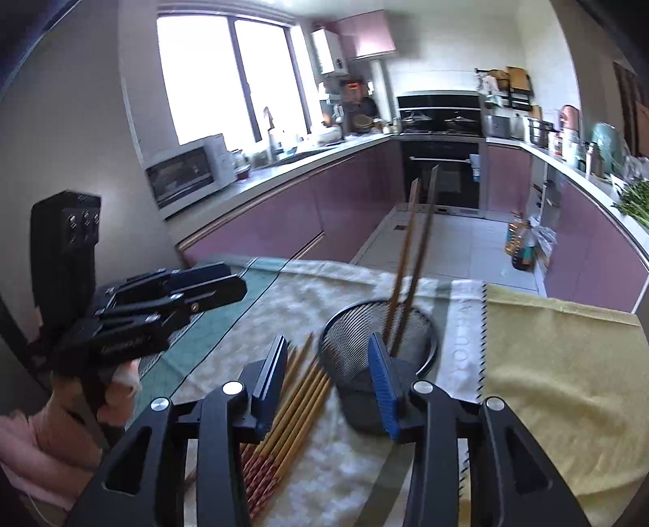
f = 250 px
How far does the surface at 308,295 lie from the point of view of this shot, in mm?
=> 385mm
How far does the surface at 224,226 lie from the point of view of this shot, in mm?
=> 772mm
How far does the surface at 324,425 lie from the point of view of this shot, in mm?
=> 215mm
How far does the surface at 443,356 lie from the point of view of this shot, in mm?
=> 248mm
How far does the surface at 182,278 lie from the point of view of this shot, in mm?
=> 176mm
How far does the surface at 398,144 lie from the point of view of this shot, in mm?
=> 2022mm
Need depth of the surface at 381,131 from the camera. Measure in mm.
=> 2266mm
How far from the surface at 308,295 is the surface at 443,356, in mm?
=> 219mm
